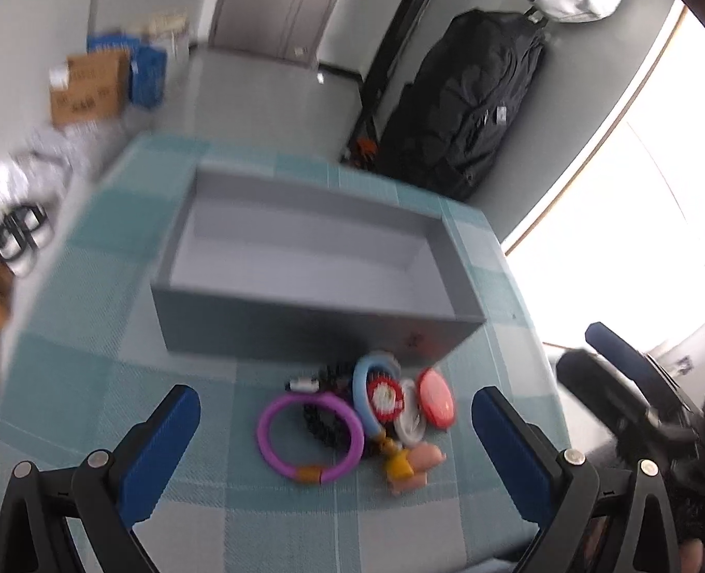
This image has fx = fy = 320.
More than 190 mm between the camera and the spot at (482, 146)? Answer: yes
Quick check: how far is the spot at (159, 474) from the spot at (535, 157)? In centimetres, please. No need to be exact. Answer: 57 cm
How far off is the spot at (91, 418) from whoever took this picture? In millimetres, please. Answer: 114 mm
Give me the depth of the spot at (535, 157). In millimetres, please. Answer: 425 mm
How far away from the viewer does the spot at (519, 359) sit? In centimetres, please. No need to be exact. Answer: 26 cm
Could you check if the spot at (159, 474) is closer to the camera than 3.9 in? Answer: yes
